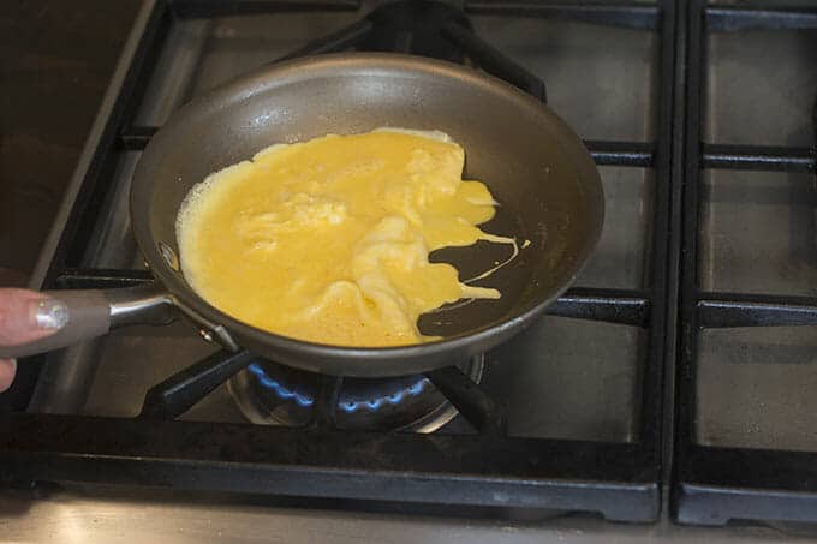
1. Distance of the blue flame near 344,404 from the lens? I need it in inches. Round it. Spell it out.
thirty-four inches
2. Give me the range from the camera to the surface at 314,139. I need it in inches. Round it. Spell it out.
thirty-eight inches
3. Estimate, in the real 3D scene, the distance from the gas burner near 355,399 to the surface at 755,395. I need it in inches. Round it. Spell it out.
eight inches
